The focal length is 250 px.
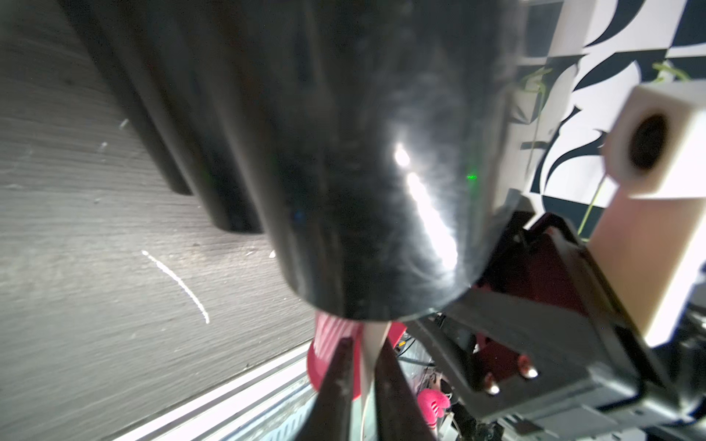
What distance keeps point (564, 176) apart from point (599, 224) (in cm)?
63.8

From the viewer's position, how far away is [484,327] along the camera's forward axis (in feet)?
0.33

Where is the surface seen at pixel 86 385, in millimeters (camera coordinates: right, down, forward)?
(-168, 100, 152)

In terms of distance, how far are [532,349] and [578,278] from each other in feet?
0.12

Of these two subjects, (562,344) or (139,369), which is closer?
(562,344)

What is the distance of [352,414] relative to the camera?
0.232 ft

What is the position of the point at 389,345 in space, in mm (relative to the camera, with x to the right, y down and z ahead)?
(10, 42, 83)

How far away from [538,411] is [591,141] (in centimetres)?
71.4

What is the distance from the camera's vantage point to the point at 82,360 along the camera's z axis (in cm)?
14.7

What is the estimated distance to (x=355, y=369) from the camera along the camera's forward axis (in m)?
0.08

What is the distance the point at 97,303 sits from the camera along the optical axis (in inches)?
5.74

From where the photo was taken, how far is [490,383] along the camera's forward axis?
0.365 feet

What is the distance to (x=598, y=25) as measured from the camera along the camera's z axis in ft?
1.93

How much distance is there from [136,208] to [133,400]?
130 mm

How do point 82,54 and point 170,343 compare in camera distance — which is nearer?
point 82,54

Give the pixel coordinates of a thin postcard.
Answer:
[372,331]

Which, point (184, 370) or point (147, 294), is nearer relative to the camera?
point (147, 294)

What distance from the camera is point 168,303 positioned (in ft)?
0.57
